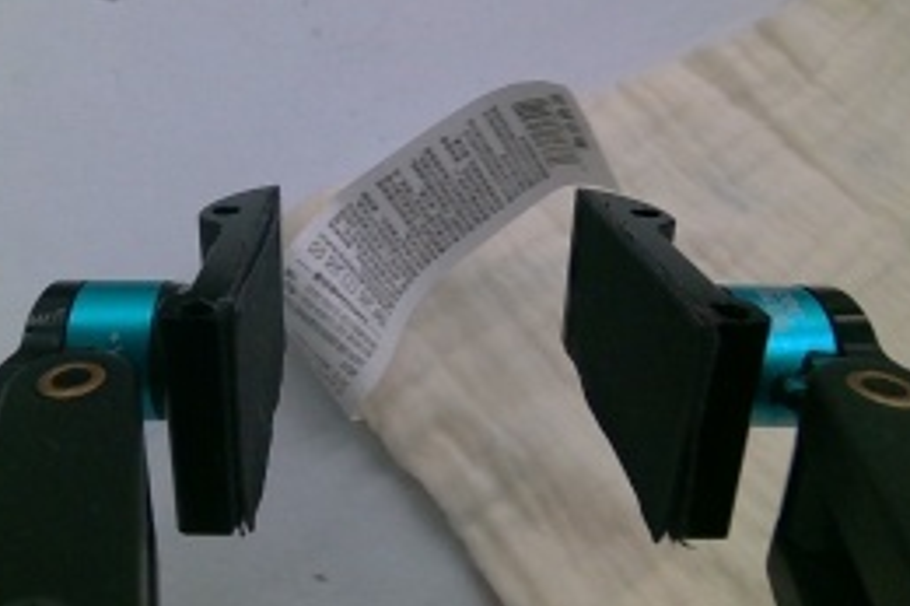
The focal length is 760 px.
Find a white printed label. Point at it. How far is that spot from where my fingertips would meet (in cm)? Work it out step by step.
Where the fingertips would meet: pixel (418, 264), depth ≈ 11.4 cm
White printed label: pixel (432, 222), depth ≈ 16.0 cm
Ahead = object depth − fingertip depth = 16.0 − 11.4 = 4.6 cm
Right of the fingertips ≈ 0.7 cm
Down from the fingertips ≈ -0.6 cm
Straight-line distance = √(ahead² + right² + down²) = √(4.6² + 0.7² + (-0.6)²) = 4.7 cm
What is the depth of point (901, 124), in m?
0.21
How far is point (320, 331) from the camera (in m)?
0.15
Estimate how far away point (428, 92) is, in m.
0.20
